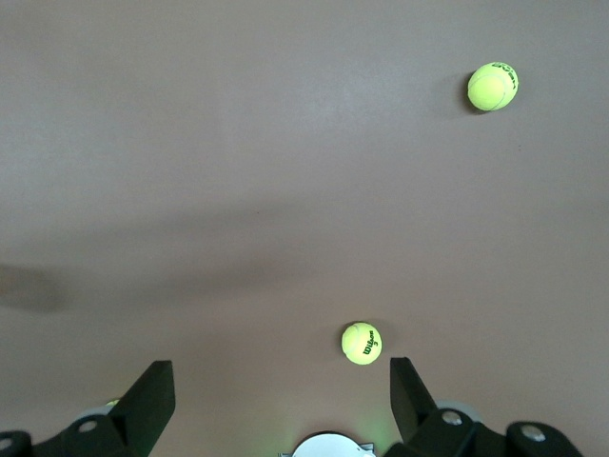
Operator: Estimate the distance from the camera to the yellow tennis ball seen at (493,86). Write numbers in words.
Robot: twenty-one inches
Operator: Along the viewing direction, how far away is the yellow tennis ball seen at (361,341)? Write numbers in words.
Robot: twenty-four inches
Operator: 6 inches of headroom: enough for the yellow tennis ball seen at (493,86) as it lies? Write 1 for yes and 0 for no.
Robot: 1
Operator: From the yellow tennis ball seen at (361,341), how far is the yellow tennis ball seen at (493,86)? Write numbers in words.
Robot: seventeen inches
